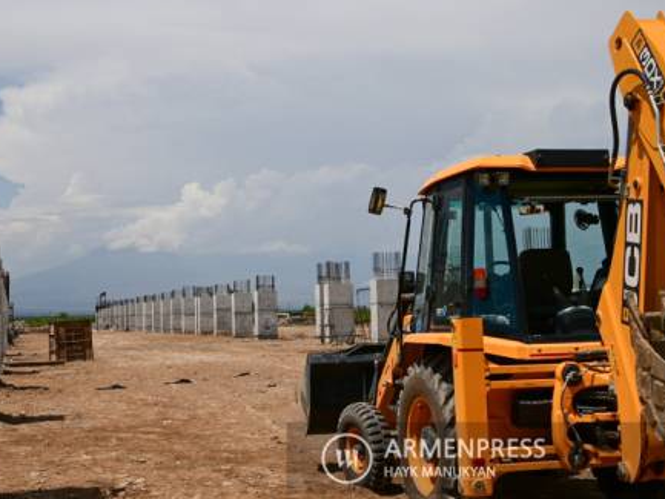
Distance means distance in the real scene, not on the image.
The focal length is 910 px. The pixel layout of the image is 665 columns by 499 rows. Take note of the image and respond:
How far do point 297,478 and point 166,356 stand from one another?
2234cm

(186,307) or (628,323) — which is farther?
(186,307)

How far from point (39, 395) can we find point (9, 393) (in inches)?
31.3

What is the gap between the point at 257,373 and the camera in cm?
2290

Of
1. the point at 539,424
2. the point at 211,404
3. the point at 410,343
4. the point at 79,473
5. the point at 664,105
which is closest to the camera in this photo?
the point at 664,105

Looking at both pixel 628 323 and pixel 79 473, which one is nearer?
pixel 628 323

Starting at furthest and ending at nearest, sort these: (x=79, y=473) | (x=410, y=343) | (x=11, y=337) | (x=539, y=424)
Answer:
(x=11, y=337)
(x=79, y=473)
(x=410, y=343)
(x=539, y=424)

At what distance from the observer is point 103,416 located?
583 inches

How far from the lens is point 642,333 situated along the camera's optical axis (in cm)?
553

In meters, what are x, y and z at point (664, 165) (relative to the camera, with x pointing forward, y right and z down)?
(5.51, 1.95, -0.50)

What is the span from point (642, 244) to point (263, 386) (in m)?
14.7

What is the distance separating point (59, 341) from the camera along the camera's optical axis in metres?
30.9

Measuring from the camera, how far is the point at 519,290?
703 centimetres

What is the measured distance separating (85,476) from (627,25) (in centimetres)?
691

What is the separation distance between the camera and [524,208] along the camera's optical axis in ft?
23.8

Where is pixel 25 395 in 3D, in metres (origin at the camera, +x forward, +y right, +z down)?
(18.59, -6.37, 3.03)

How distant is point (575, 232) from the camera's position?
7453mm

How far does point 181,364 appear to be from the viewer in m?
26.8

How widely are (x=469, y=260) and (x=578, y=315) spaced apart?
35.6 inches

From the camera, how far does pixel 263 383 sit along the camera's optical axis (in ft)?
66.9

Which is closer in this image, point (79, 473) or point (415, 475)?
point (415, 475)

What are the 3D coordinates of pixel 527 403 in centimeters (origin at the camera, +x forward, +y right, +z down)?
(664, 139, 109)

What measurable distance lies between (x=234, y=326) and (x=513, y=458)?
38.8 metres
